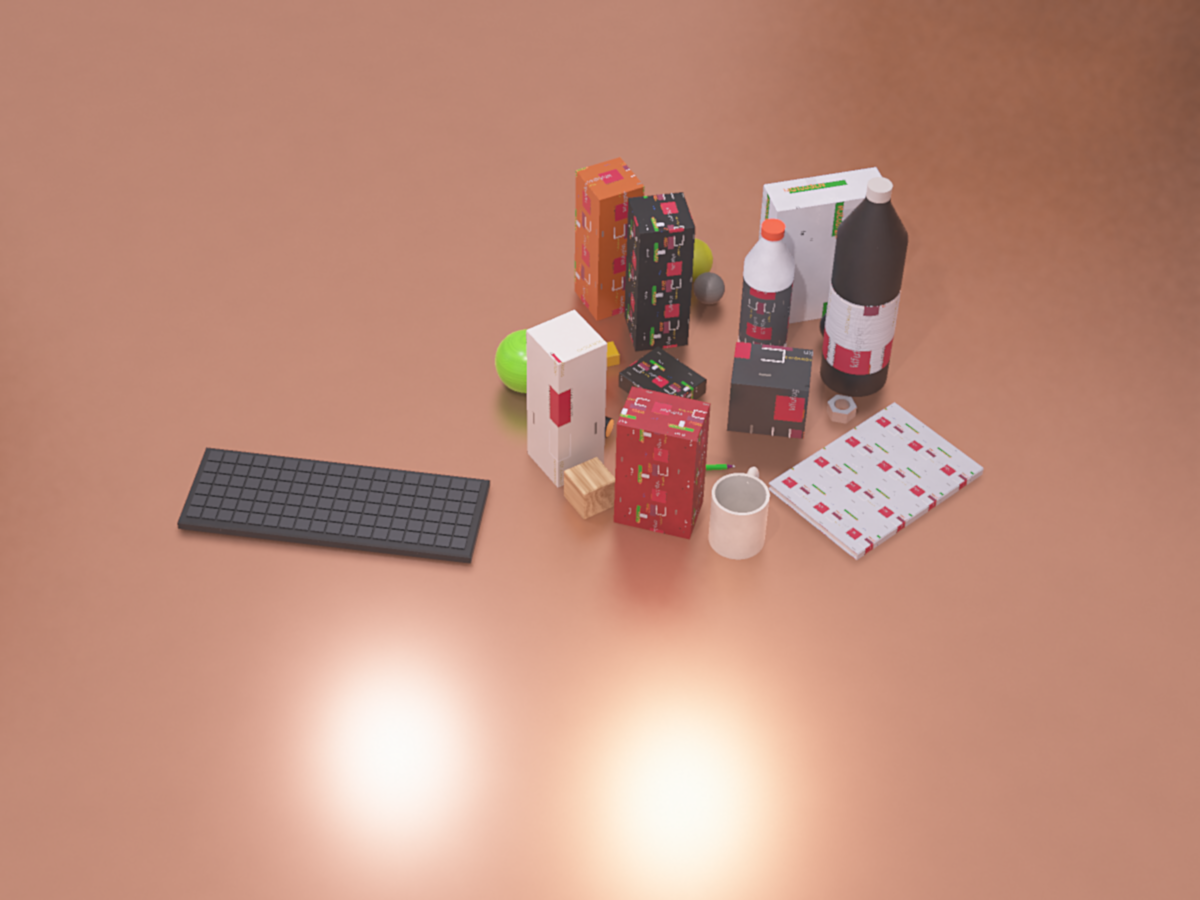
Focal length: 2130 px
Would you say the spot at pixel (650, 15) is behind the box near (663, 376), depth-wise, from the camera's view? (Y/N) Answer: Y.
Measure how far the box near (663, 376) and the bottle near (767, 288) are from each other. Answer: 0.17 metres.
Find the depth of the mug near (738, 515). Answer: 2.49 metres.
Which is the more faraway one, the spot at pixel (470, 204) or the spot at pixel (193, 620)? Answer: The spot at pixel (470, 204).
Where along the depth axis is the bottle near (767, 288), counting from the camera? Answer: 2.70 metres.
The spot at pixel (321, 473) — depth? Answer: 2.61 metres.
